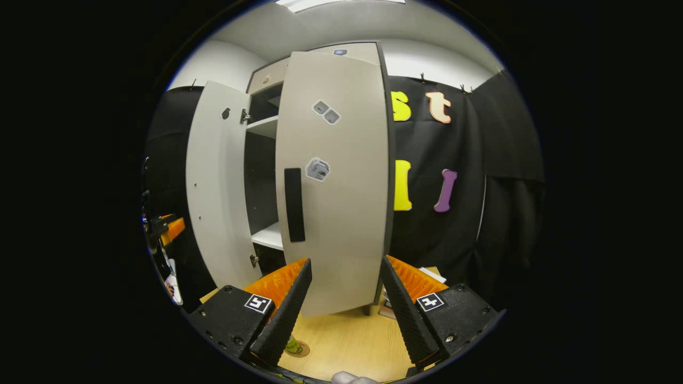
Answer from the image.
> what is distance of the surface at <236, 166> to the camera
About 461 mm.
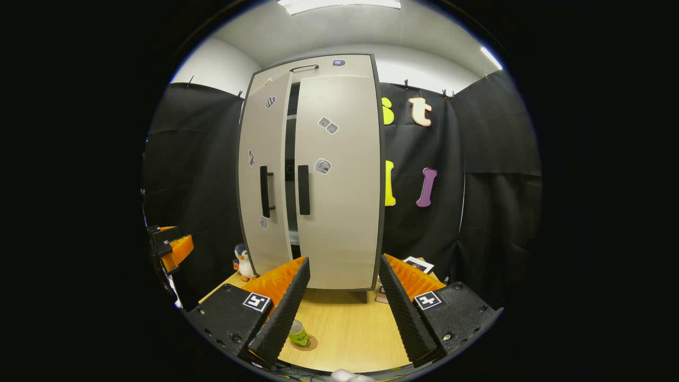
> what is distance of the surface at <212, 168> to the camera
About 836 mm.
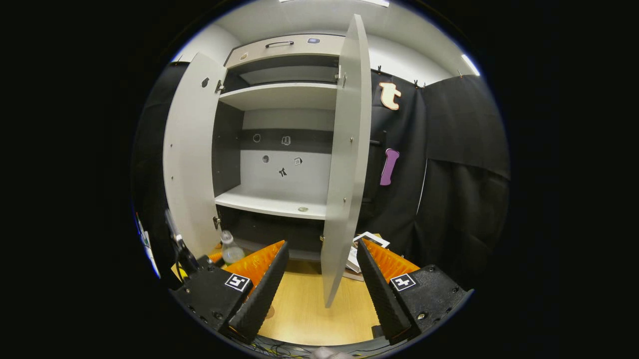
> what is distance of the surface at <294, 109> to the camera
About 631 mm.
